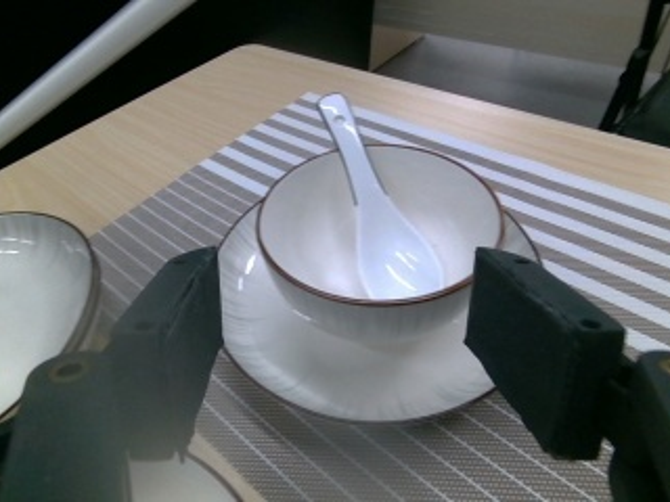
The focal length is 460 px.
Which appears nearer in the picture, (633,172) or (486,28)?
(633,172)

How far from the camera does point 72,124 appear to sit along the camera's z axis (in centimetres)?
124.3

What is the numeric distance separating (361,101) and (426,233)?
24.0cm

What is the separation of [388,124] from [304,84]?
12.3 cm

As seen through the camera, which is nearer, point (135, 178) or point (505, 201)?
point (505, 201)

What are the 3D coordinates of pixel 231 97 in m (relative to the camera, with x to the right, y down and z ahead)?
(-0.110, -0.163, 0.475)

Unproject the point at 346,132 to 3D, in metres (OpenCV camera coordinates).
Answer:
(0.006, -0.066, 0.254)

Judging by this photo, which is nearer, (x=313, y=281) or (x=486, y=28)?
(x=313, y=281)

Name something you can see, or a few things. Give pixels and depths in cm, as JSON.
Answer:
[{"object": "white spoon", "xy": [371, 220], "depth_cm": 25.0}]

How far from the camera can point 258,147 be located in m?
0.40

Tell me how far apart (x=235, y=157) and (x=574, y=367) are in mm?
360

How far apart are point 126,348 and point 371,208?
7.70 inches

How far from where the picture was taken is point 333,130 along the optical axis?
25.4 cm

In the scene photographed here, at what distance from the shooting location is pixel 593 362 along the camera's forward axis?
7.0cm

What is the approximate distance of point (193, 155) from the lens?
40.1 centimetres

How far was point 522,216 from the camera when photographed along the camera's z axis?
1.044ft

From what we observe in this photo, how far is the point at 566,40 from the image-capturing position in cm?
134.2

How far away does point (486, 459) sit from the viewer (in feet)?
0.69
